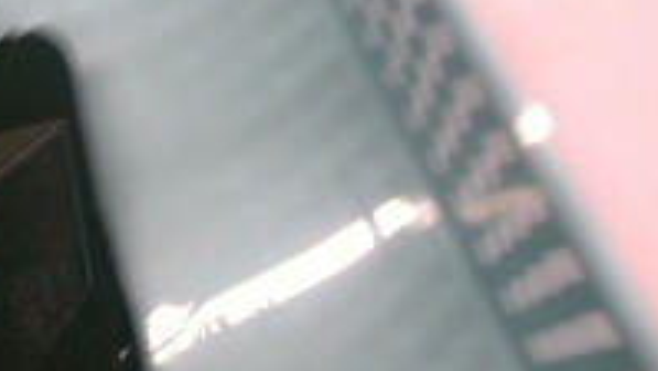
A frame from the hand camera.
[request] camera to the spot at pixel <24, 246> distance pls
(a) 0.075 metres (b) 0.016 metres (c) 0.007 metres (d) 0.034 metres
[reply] (a) 0.075 metres
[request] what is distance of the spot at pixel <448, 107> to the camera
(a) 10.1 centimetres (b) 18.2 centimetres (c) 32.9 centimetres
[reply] (b) 18.2 centimetres
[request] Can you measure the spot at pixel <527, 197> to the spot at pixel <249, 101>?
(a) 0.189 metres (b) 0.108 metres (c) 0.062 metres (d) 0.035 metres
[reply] (b) 0.108 metres
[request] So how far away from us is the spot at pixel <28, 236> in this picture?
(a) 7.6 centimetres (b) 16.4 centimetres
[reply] (a) 7.6 centimetres
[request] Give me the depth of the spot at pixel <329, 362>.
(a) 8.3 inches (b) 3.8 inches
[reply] (a) 8.3 inches
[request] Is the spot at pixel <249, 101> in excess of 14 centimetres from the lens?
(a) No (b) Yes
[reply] (b) Yes
